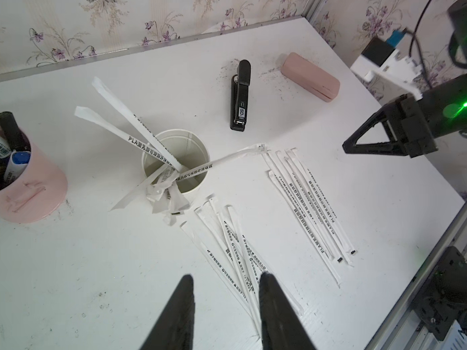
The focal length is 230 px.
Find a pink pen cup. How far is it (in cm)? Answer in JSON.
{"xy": [30, 189], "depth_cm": 27.5}
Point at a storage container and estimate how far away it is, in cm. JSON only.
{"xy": [189, 148], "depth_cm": 35.7}
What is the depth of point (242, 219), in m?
0.420
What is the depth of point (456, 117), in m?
0.252
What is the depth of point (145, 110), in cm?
46.3
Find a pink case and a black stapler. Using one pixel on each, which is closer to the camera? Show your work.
Pink case: at (310, 79), depth ≈ 59.9 cm
Black stapler: at (240, 95), depth ≈ 48.8 cm
Depths: 48.8 < 59.9
Closer: black stapler
